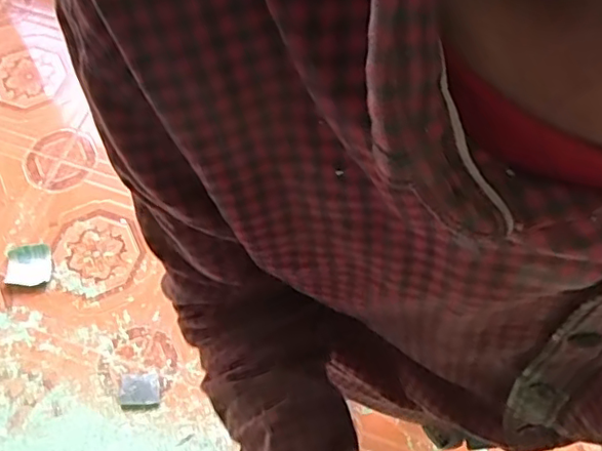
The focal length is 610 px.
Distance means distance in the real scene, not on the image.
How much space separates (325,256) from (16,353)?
4.153 ft

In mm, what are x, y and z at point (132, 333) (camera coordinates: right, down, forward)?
(-374, 240, 1337)

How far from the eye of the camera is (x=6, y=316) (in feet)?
4.420

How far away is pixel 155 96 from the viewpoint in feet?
0.614

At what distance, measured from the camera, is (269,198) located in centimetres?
22.5

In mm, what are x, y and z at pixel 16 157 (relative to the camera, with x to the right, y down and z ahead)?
(-733, -176, 1538)

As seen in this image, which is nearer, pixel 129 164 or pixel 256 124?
pixel 256 124

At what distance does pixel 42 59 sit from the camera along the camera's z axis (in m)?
1.704

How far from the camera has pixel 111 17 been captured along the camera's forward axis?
6.76 inches

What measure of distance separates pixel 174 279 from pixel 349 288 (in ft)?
0.405

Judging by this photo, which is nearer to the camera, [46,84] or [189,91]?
[189,91]

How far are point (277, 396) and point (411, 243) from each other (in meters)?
0.148

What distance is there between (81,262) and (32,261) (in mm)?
108

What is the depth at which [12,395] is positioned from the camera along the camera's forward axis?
127.1cm

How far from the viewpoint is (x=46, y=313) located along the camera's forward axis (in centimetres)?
135.2

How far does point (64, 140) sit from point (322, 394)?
1418 millimetres

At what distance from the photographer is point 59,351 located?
1326 mm

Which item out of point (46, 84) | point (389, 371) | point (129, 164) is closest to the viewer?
point (129, 164)

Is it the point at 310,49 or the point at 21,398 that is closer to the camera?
the point at 310,49

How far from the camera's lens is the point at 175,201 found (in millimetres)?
242

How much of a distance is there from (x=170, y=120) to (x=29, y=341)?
130.1 cm

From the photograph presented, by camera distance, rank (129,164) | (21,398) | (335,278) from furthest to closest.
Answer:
(21,398), (335,278), (129,164)

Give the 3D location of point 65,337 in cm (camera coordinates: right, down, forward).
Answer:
(-52.7, 25.1, 133.8)
